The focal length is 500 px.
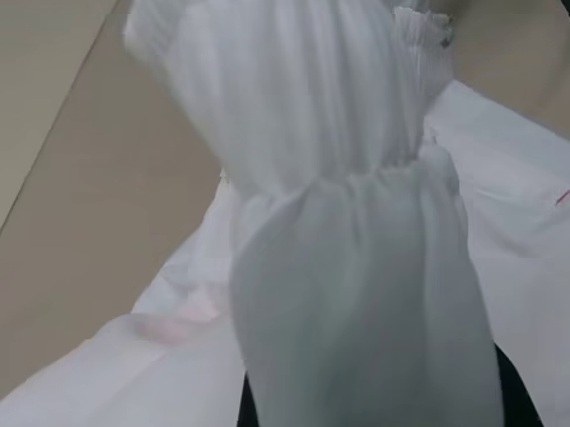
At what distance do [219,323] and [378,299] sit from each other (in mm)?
130

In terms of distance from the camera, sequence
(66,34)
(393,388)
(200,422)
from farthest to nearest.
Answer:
1. (66,34)
2. (200,422)
3. (393,388)

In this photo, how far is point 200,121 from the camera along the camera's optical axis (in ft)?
0.251

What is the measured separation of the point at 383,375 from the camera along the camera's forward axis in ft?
0.223

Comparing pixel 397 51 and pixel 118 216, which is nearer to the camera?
pixel 397 51

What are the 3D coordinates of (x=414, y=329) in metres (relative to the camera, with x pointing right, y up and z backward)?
(0.018, -0.017, -0.070)

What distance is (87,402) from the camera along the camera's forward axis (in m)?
0.215

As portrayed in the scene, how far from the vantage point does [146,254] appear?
0.268 meters

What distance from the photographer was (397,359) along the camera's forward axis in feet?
0.225

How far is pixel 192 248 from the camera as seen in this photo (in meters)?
0.255

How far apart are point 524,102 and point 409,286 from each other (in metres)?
0.253

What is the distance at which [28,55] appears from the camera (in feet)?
1.554

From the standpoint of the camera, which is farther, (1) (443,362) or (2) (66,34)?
(2) (66,34)

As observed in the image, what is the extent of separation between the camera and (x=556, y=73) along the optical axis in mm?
292

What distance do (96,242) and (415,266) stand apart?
24.5 cm

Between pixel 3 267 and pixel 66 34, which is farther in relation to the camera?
pixel 66 34

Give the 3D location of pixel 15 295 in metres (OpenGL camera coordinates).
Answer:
(-0.144, -0.044, -0.272)

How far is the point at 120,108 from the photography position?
37.0 centimetres

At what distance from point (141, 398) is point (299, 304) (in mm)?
134

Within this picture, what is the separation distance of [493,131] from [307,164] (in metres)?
0.221

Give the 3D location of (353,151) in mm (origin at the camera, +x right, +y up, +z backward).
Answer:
(10, 9, -72)

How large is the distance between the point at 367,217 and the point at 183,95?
3.3 centimetres

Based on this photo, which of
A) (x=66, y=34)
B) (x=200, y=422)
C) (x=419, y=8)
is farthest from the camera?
(x=66, y=34)
